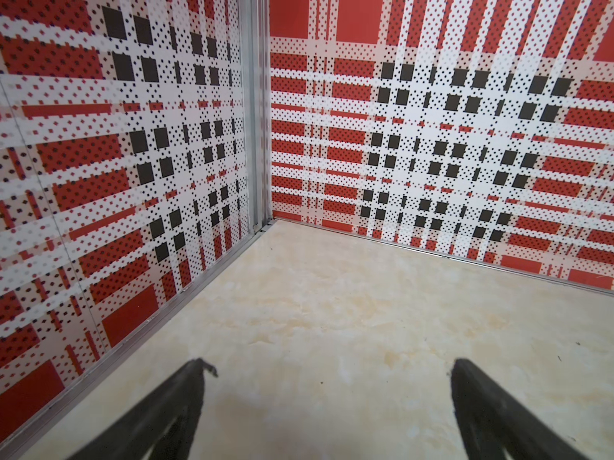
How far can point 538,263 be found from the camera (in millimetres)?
448

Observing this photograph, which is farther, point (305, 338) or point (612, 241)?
point (612, 241)

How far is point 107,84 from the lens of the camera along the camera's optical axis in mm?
270

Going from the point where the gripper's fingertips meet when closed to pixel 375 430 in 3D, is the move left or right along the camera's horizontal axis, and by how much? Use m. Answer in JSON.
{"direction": "right", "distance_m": 0.051}

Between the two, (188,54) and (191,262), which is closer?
(188,54)

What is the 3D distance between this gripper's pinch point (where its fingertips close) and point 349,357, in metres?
0.19

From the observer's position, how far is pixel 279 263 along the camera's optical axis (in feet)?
1.40

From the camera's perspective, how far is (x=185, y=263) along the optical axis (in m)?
0.41

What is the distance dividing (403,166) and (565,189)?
0.26 m

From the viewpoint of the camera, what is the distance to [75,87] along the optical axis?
9.76 inches

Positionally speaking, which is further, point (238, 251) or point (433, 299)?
point (238, 251)

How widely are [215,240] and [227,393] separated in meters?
0.27

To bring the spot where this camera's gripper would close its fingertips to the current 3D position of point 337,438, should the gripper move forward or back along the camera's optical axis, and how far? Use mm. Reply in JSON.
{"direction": "forward", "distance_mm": 110}

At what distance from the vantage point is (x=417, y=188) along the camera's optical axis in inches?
18.47

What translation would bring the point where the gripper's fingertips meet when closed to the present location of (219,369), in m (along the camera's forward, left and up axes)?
(0.164, 0.091, -0.079)

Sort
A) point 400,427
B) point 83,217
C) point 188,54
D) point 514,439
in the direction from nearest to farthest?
point 514,439
point 400,427
point 83,217
point 188,54

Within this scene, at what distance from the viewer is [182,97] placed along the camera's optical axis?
352mm

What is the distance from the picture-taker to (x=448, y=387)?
0.798ft

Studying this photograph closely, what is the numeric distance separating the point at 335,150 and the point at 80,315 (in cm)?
42.5

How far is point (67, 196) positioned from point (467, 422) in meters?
0.35

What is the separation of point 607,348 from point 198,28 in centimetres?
64.4

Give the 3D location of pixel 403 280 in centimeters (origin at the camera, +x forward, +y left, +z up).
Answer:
(39.7, -15.4, -7.5)

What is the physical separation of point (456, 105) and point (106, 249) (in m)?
0.52

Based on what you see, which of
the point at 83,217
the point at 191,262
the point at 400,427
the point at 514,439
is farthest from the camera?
the point at 191,262

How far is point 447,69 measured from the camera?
382 millimetres

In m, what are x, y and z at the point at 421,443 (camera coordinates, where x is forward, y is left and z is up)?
(0.202, -0.093, -0.160)

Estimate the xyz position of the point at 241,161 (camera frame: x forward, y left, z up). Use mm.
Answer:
(490, 119, 120)
